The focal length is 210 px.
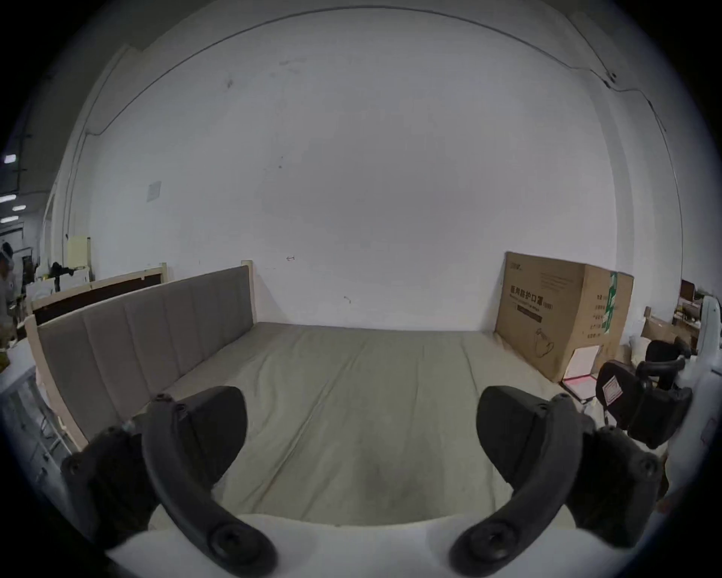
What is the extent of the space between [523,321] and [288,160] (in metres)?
1.540

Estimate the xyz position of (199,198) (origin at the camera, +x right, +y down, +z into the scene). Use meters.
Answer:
(-1.108, -0.624, 1.106)

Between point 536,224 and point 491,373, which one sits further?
point 536,224

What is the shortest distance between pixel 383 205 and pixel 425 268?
0.408 meters

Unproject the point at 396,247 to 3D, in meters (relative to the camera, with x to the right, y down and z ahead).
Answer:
(0.185, -0.226, 1.110)

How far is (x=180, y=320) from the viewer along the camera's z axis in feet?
2.017

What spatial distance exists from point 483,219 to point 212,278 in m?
1.420

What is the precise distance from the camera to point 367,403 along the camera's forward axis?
23.40 inches

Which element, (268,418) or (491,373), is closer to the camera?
(268,418)

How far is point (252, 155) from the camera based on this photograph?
1036 millimetres

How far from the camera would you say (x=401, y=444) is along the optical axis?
0.437 m

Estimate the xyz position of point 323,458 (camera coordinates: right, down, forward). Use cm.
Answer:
(-8.6, 38.7, 38.7)

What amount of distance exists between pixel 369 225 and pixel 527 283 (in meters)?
0.882

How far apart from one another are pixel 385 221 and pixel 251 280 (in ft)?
2.769

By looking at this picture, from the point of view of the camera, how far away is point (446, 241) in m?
1.085

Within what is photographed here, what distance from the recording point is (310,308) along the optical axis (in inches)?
47.90

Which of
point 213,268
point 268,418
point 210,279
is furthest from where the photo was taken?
point 213,268

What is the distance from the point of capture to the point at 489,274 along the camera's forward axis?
1.107 meters

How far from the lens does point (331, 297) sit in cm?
119.3

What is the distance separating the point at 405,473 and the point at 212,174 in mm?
1756

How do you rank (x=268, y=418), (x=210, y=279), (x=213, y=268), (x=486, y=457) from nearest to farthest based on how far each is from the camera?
(x=486, y=457), (x=268, y=418), (x=210, y=279), (x=213, y=268)

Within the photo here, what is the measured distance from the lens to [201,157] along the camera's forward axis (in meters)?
1.040

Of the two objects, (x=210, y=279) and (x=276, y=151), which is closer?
(x=210, y=279)
